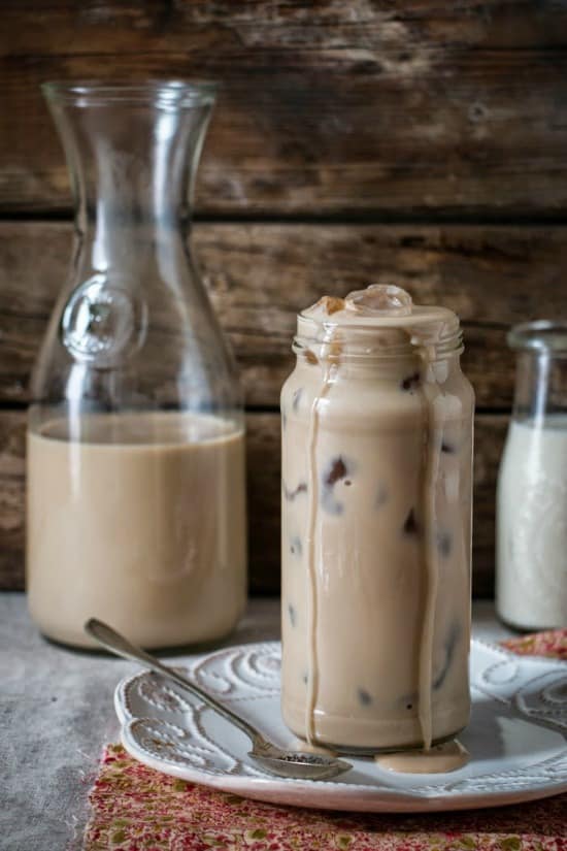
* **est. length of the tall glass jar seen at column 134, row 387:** 24.6 cm.
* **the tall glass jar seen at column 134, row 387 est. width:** 8.9 cm.
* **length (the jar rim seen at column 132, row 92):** 7.4 cm.
